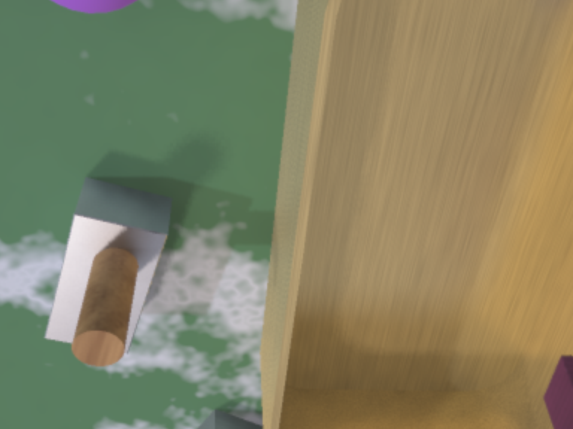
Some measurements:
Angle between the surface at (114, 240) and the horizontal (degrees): 1°
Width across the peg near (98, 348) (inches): 0.7 in
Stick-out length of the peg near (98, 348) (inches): 1.6 in
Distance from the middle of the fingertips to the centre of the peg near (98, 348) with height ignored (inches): 4.1 in
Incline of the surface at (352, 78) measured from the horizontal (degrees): 0°
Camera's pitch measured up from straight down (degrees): 38°
